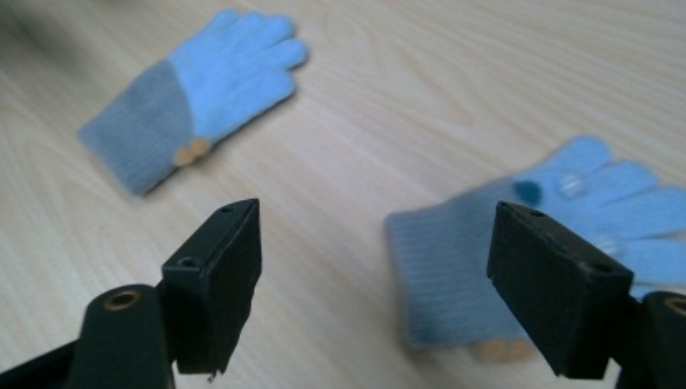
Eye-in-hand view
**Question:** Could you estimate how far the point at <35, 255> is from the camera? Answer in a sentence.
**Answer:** It's 0.177 m away.

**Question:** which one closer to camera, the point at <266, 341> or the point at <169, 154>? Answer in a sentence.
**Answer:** The point at <266, 341> is closer to the camera.

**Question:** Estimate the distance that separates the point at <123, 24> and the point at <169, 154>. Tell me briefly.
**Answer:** Somewhere around 0.133 m.

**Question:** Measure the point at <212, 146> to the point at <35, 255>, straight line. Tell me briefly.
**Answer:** ~0.103 m

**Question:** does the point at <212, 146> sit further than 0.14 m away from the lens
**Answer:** Yes.

